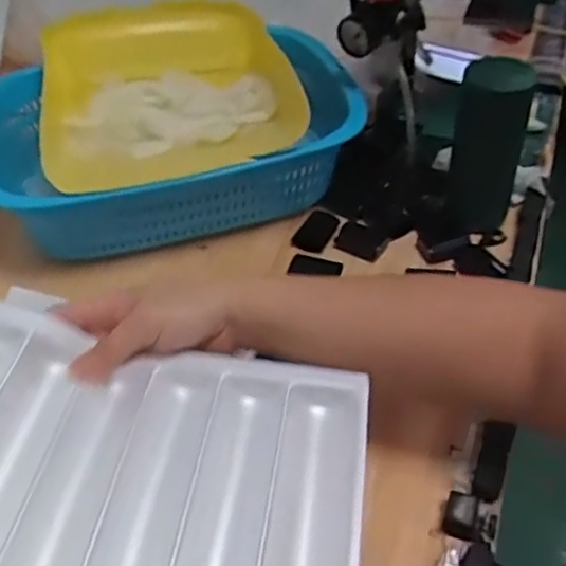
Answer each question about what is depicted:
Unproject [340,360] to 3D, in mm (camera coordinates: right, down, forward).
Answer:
(39, 52, 476)

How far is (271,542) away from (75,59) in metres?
0.561

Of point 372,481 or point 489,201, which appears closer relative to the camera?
point 372,481

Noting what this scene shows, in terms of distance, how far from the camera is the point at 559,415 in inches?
17.69

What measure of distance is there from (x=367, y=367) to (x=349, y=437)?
4.9cm

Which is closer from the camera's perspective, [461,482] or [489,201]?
[461,482]

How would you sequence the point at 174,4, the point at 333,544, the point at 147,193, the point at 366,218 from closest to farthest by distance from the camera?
the point at 333,544 < the point at 147,193 < the point at 366,218 < the point at 174,4

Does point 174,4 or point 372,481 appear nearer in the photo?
point 372,481

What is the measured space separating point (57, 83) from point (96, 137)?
2.96 inches

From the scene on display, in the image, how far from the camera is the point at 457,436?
527 millimetres

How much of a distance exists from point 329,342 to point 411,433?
0.372 ft

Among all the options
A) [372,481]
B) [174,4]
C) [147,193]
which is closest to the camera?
[372,481]

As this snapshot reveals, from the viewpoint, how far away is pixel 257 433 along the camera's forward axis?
461mm

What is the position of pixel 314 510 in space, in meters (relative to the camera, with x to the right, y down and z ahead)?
(0.021, 0.149, 0.461)

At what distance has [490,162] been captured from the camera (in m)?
0.769

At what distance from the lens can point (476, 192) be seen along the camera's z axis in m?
0.755

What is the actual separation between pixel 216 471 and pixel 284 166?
1.031 feet

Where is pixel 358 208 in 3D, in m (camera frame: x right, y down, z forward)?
(0.079, -0.078, 0.731)

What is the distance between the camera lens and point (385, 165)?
2.516 ft

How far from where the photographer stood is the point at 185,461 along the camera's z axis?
456mm

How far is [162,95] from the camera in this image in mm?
787

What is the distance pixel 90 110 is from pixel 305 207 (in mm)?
266

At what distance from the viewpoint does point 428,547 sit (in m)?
0.484
